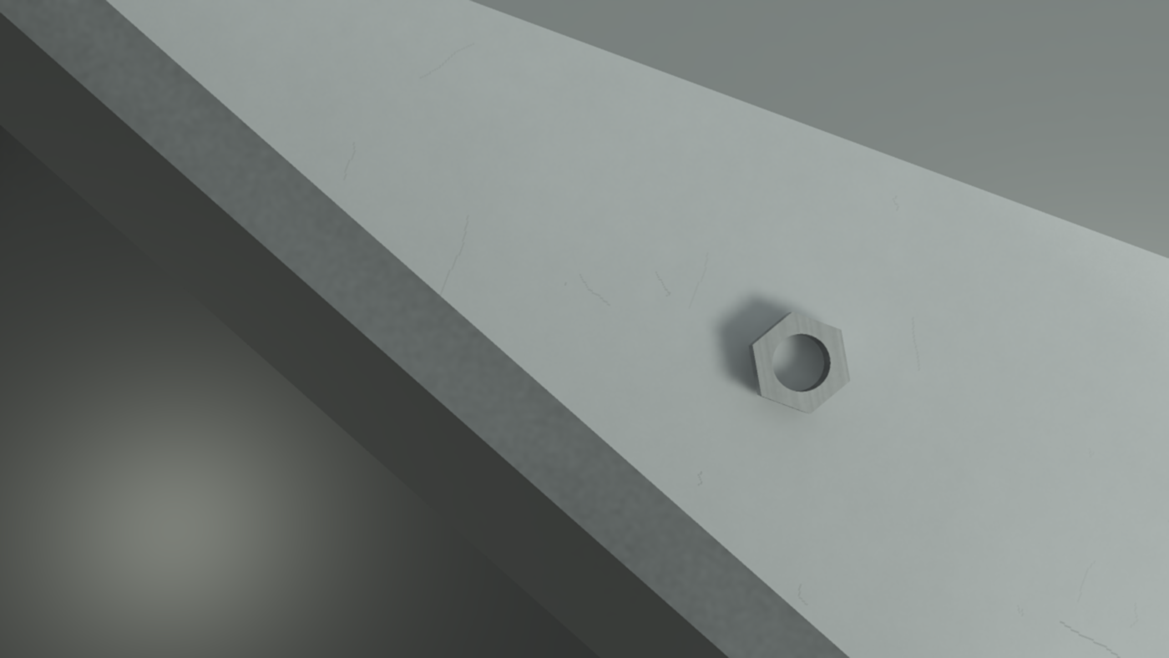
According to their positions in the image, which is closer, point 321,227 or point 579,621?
point 579,621

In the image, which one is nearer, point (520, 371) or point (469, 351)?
point (469, 351)

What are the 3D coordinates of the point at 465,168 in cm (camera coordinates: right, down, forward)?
(-2.2, -3.0, 29.4)

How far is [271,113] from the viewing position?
0.295 meters

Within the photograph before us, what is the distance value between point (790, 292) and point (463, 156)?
65 millimetres

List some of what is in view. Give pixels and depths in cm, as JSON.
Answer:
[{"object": "nut", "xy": [829, 350], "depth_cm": 28.4}]

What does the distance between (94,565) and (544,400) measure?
0.097 meters

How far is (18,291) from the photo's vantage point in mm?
292

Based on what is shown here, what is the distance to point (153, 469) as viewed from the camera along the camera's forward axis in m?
0.291

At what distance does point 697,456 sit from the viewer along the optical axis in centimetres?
29.3

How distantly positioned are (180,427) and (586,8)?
2.980 feet

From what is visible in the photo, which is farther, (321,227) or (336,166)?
(336,166)

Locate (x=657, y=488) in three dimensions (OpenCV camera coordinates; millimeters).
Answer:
(13, 29, 292)

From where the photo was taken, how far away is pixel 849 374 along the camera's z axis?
11.53 inches

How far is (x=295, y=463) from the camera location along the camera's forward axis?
0.291 meters

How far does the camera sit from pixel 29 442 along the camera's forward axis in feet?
0.956

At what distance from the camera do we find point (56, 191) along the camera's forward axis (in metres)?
0.292
